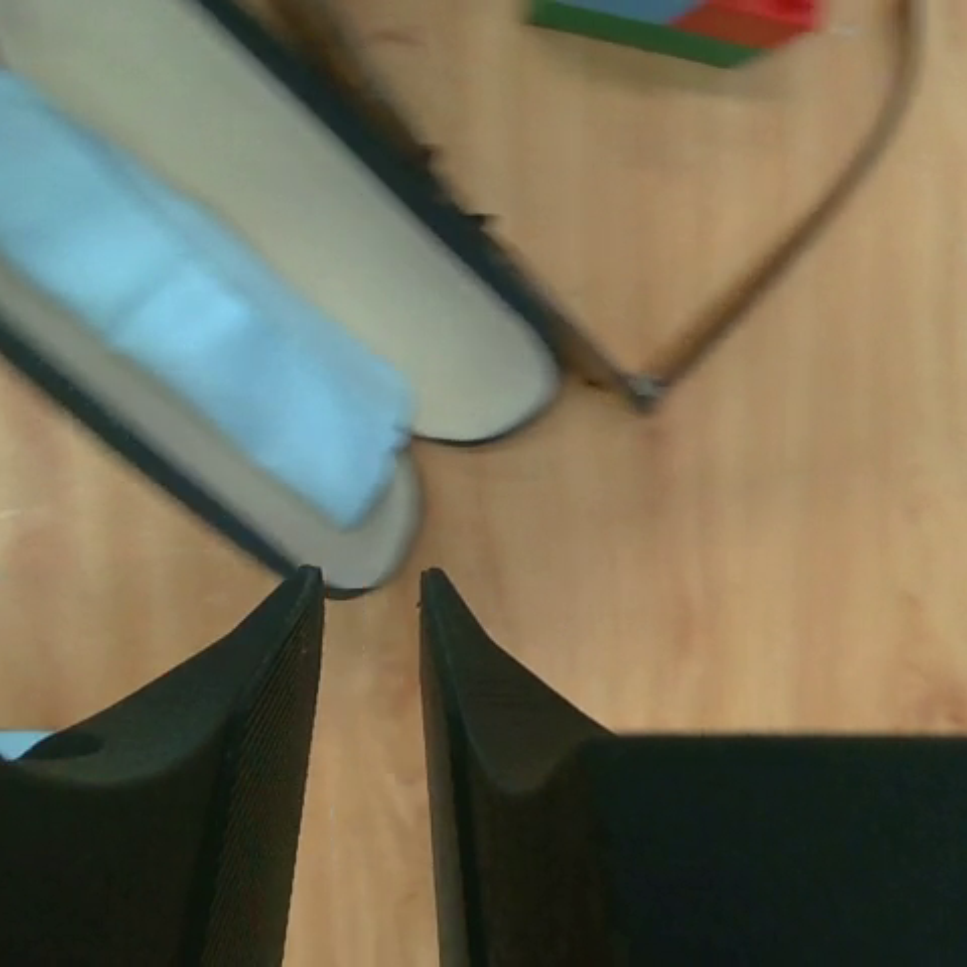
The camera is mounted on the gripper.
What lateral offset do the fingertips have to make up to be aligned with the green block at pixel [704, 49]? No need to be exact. 0.09 metres right, approximately.
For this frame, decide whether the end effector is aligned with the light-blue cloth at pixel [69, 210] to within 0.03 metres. No.
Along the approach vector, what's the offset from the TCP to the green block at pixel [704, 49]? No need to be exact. I'd say 0.15 metres.
